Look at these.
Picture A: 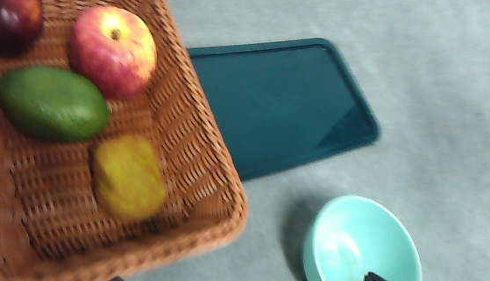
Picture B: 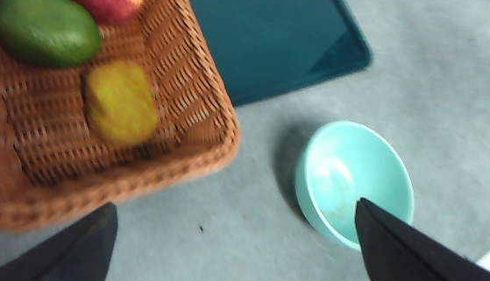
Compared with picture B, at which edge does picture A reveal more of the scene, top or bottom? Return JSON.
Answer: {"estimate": "top"}
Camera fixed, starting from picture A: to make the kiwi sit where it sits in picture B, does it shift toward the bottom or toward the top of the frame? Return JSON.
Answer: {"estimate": "toward the top"}
